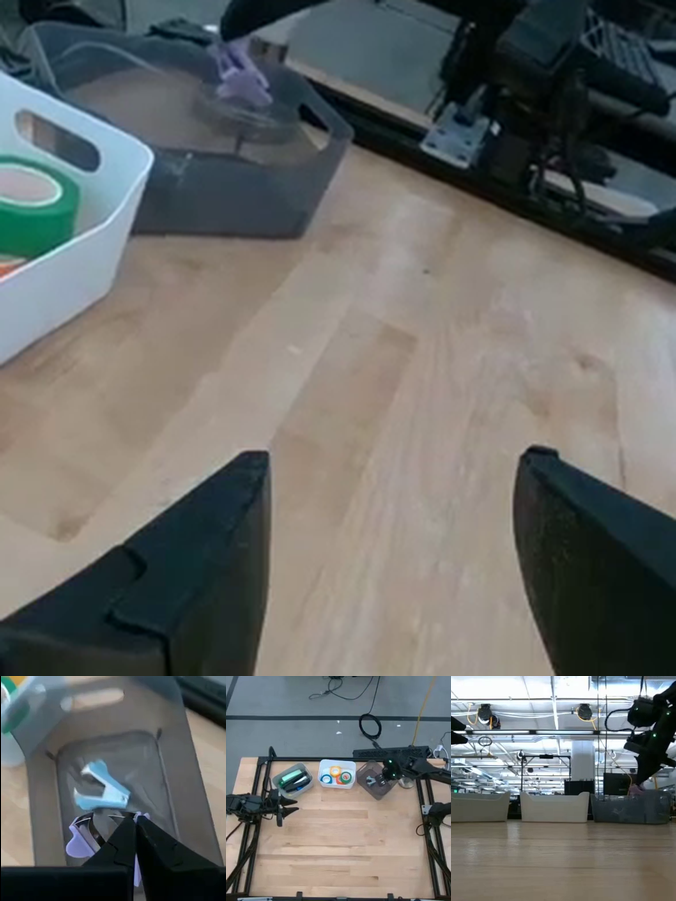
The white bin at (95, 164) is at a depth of 15 in.
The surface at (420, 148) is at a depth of 28 in.
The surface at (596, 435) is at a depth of 18 in.
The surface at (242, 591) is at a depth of 3 in.
